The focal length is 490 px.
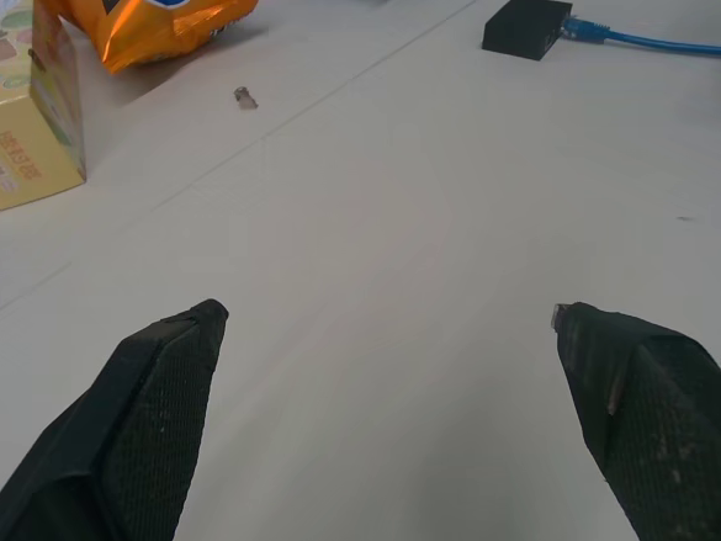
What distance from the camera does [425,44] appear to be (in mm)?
372

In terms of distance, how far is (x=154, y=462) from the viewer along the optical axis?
0.220 feet

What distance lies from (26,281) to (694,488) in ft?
0.950

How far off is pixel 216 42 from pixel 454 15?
0.198 meters

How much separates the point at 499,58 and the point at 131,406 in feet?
1.172

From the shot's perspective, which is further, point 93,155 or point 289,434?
point 93,155

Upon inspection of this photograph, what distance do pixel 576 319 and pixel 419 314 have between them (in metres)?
0.114

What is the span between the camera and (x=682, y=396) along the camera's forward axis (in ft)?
0.211

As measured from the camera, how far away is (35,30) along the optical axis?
31.6 centimetres

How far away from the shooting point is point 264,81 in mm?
358

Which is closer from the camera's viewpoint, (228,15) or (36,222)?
(36,222)

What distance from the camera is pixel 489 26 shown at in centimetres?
34.9

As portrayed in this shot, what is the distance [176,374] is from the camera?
76 mm

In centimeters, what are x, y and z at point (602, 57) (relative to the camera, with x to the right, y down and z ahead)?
(16.6, -14.6, 33.9)

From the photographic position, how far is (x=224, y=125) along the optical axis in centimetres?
32.6

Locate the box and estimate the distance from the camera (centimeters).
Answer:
[529,26], 34.5 centimeters

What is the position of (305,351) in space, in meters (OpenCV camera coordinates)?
(-0.023, 0.034, 0.202)

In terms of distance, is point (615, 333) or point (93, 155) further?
point (93, 155)
